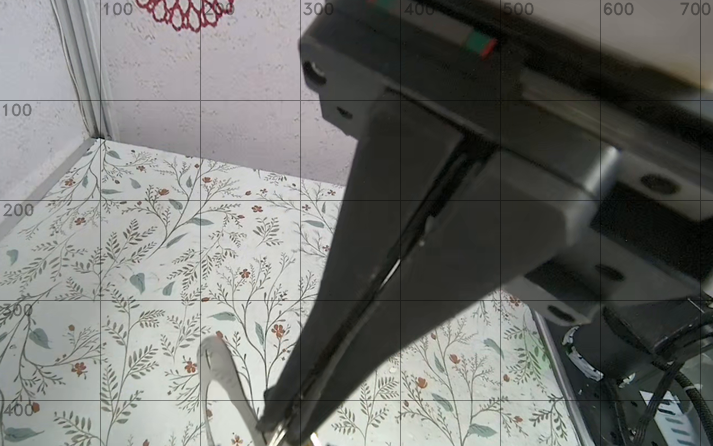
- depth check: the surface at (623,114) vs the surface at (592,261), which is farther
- the surface at (592,261)
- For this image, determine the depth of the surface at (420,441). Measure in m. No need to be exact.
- 0.37 metres
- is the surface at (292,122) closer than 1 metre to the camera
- yep
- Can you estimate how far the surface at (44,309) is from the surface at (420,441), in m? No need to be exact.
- 0.43 metres
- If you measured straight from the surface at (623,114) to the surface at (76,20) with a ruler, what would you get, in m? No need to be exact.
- 0.72 metres
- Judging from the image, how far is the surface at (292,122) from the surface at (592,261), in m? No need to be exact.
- 0.61 metres
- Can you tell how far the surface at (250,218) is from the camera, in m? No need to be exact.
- 0.54 metres
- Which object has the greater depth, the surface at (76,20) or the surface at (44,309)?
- the surface at (76,20)
